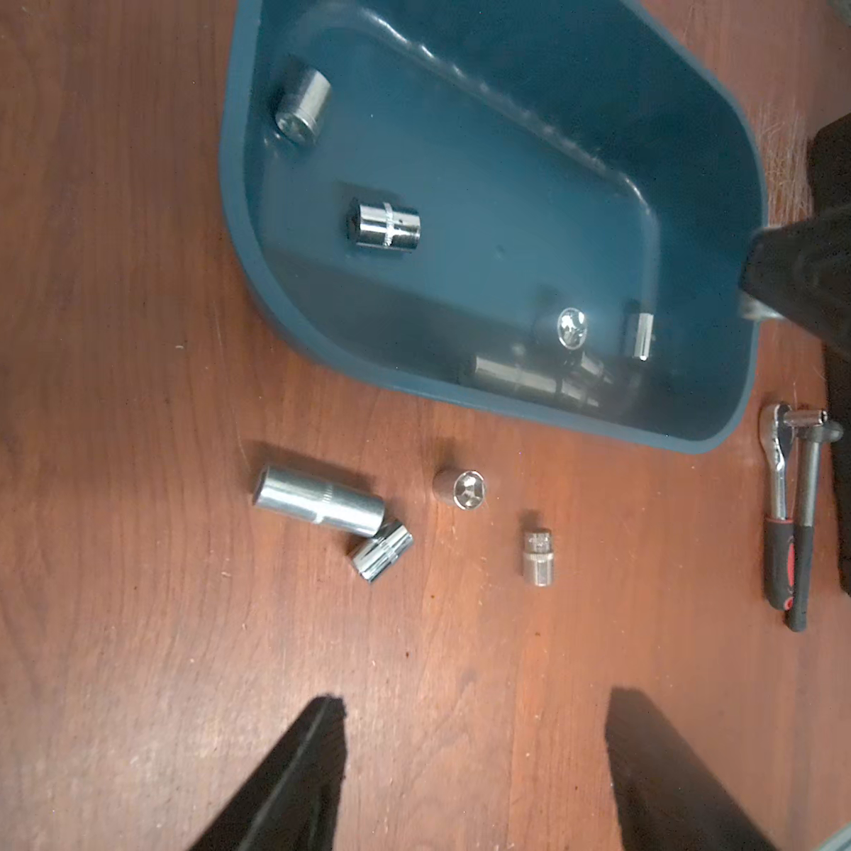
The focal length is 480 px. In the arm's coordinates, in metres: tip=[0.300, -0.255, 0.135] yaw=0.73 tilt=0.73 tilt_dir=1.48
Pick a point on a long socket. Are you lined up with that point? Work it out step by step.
Long socket: pixel (319, 501)
Where the gripper would land if lowered straight down: (322, 562)
Error right in the picture ≈ -0.006 m
Error up in the picture ≈ 0.027 m
Picture right, in the arm's axes = (cos(yaw), sin(yaw)) = (cos(0.73), sin(0.73)) = (0.745, 0.667)
Picture up, in the arm's axes = (-sin(yaw), cos(yaw)) = (-0.667, 0.745)
Move = error right × picture right + error up × picture up = -0.006 × (0.745, 0.667) + 0.027 × (-0.667, 0.745) = (-0.022, 0.016) m
Goal = tip + move = (0.300, -0.255) + (-0.022, 0.016) = (0.278, -0.239) m
Length of the move = √((-0.022)² + 0.016²) = 0.027 m
Lined up (within 0.02 m)? 0.027 ≥ 0.02, so no
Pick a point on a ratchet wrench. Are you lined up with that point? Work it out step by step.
Ratchet wrench: pixel (781, 501)
Where the gripper would land if lowered straight down: (322, 562)
Error right in the picture ≈ 0.348 m
Error up in the picture ≈ -0.001 m
Picture right, in the arm's axes = (cos(yaw), sin(yaw)) = (cos(0.73), sin(0.73)) = (0.745, 0.667)
Picture up, in the arm's axes = (-sin(yaw), cos(yaw)) = (-0.667, 0.745)
Move = error right × picture right + error up × picture up = 0.348 × (0.745, 0.667) + (-0.001) × (-0.667, 0.745) = (0.260, 0.231) m
Goal = tip + move = (0.300, -0.255) + (0.260, 0.231) = (0.560, -0.024) m
Length of the move = √(0.260² + 0.231²) = 0.348 m
Lined up (within 0.02 m)? 0.348 ≥ 0.02, so no
